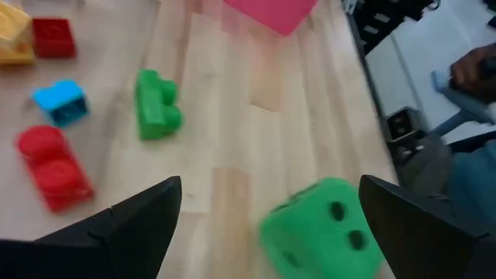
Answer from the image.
- How far is the yellow brick at (19,55) from where the fingertips are?
Options: 26 centimeters | 38 centimeters
- 26 centimeters
- How far is the red two-stud brick at (52,34) from where the fingertips are?
Options: 26 centimeters | 42 centimeters
- 26 centimeters
- How far is the small blue brick at (59,99) from where the fingertips are?
Options: 30 centimeters | 20 centimeters
- 20 centimeters
